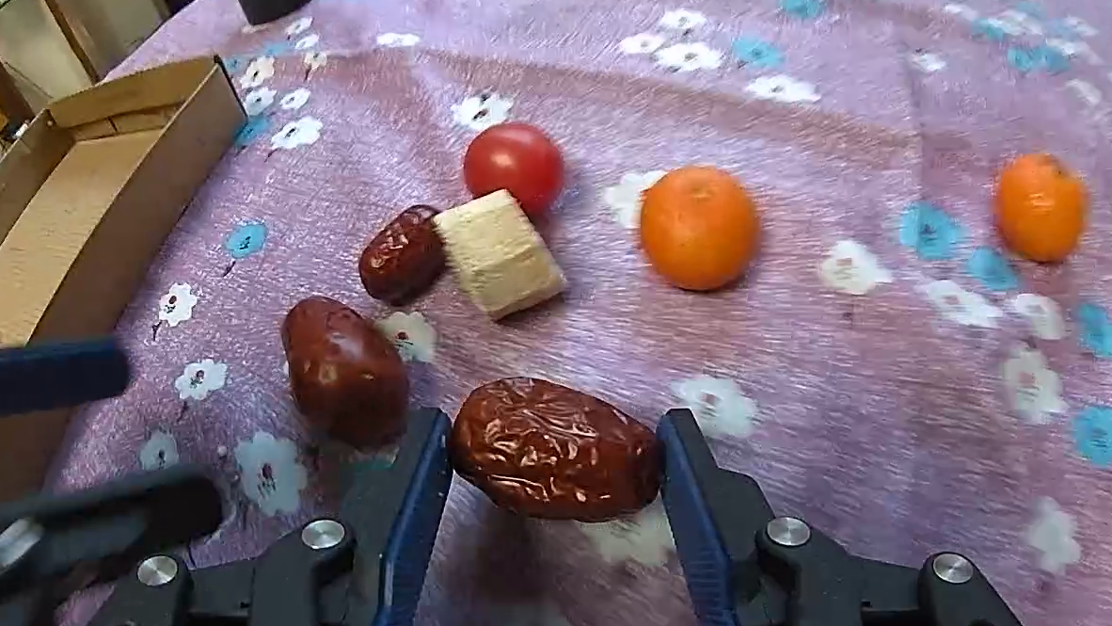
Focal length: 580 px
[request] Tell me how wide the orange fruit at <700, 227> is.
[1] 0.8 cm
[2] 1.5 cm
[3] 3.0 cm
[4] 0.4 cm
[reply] 3
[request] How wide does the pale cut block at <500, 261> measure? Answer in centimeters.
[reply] 2.2 cm.
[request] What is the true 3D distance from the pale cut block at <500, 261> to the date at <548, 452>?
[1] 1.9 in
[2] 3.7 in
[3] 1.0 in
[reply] 1
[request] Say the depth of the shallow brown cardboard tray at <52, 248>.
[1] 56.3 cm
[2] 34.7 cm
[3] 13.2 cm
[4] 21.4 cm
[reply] 4
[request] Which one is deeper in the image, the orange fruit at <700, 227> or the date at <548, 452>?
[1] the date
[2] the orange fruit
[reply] 2
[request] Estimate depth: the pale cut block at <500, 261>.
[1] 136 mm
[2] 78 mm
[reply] 1
